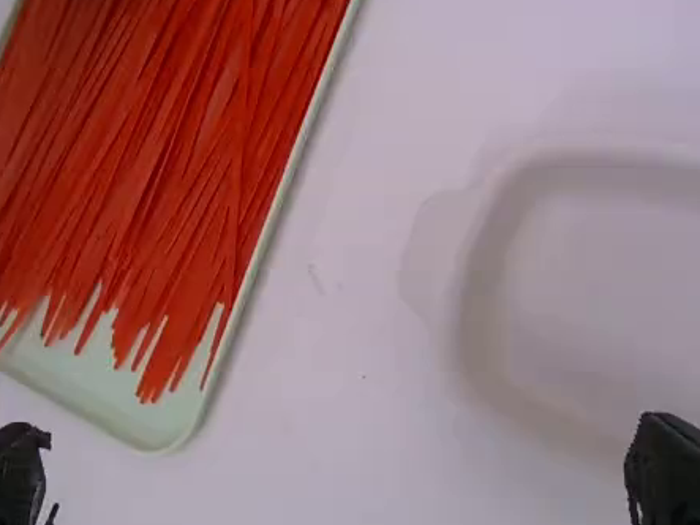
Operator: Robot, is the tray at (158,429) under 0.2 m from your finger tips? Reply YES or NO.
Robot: NO
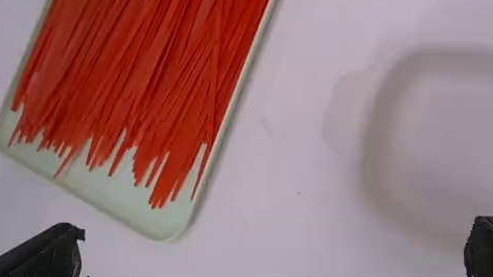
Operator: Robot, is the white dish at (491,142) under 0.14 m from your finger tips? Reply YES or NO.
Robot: NO
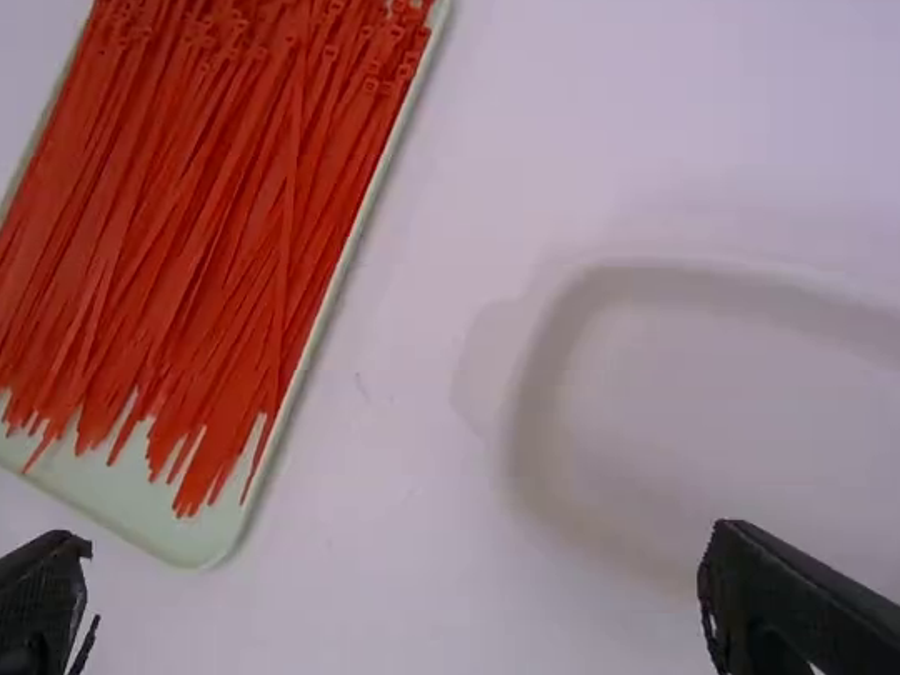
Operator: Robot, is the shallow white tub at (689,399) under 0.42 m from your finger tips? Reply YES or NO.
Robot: YES
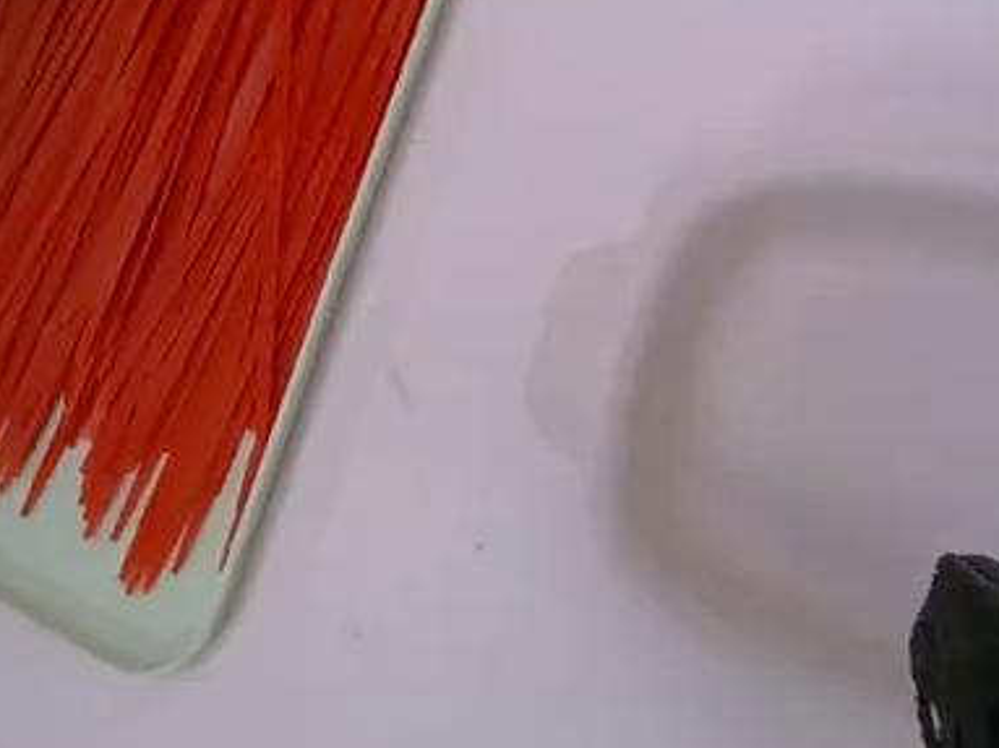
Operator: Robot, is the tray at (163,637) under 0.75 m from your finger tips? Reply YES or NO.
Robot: YES
